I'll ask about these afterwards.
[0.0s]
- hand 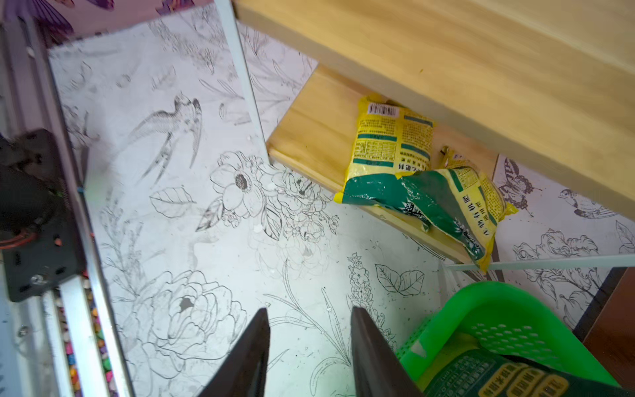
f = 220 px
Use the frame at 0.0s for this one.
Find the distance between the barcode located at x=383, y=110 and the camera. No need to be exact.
0.29 meters.
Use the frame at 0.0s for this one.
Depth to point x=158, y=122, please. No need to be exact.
0.33 meters.
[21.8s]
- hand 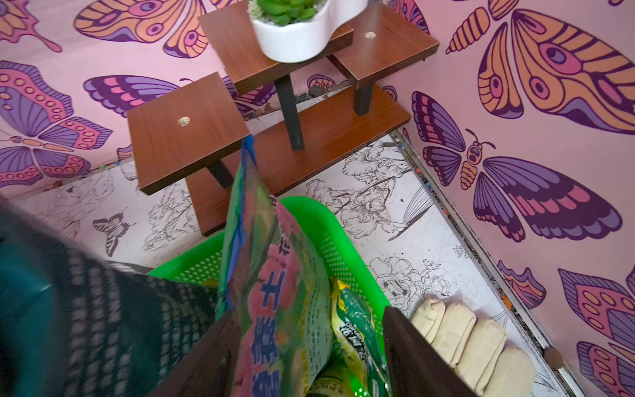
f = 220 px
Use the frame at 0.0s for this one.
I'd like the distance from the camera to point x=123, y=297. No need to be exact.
0.26 meters.
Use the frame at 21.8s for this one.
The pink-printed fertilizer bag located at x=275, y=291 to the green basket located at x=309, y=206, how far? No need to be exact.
0.15 meters.
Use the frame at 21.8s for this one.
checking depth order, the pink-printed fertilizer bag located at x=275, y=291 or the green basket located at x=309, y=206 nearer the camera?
The pink-printed fertilizer bag.
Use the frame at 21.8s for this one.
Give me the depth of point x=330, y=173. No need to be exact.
0.45 meters.
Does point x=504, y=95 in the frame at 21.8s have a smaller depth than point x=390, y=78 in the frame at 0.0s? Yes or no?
No.
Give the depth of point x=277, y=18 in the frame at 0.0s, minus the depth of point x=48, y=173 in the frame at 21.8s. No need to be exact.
-0.38 meters.
